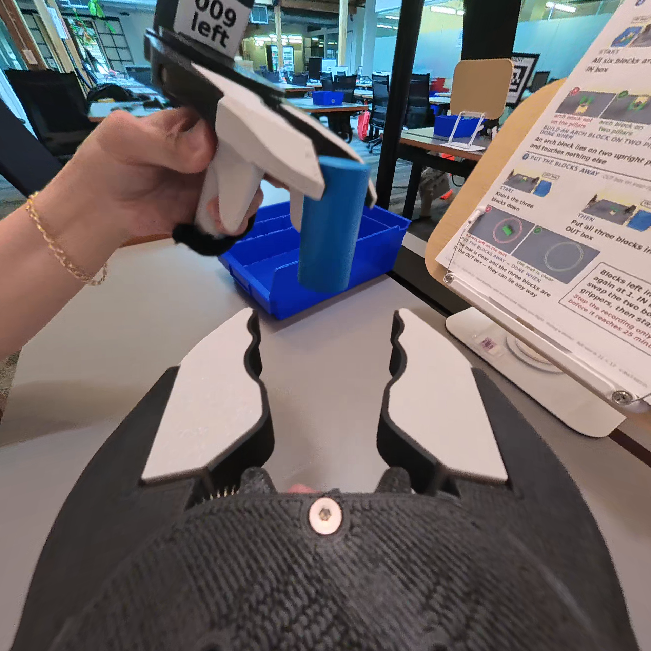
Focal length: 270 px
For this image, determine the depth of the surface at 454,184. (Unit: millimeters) 3193 millimeters
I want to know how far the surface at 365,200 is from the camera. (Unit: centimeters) 13.8 centimeters
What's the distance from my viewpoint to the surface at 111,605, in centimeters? 4.0 centimeters
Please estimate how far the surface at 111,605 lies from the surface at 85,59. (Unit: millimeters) 6963 millimeters
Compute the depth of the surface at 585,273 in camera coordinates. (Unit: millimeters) 258 millimeters
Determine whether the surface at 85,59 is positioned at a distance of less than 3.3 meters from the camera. No
